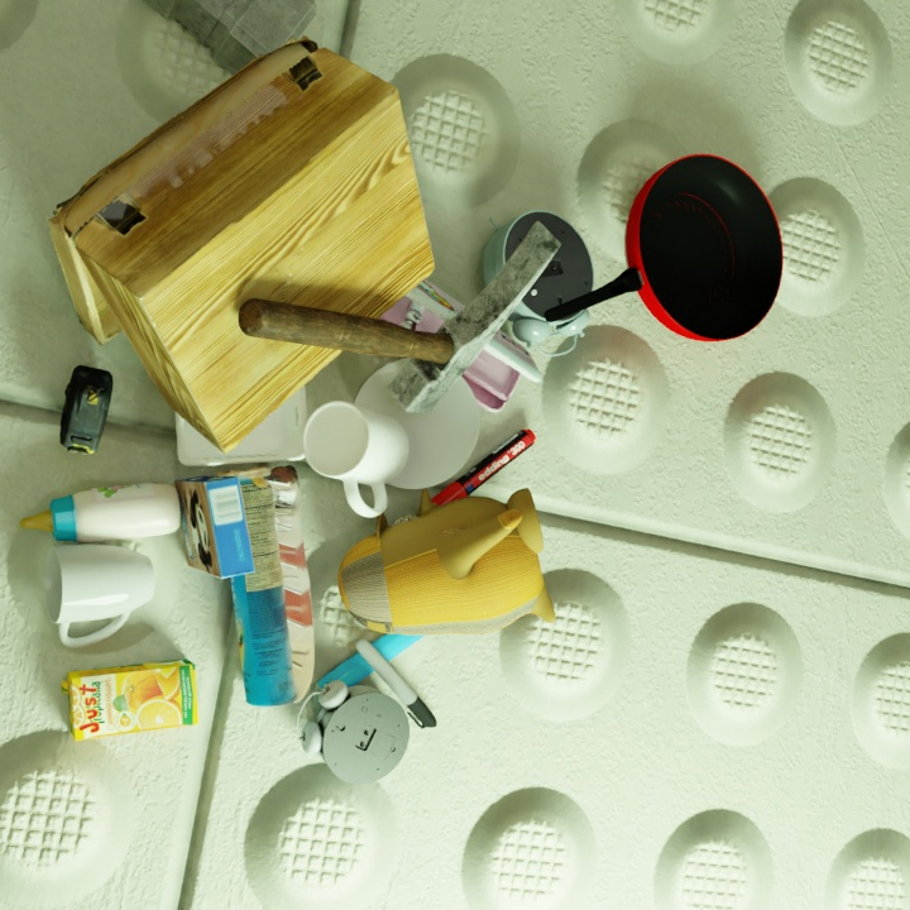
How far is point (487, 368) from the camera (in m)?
1.15
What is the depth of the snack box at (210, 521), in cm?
107.4
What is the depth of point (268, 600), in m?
1.09
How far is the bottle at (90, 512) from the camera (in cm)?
109.0
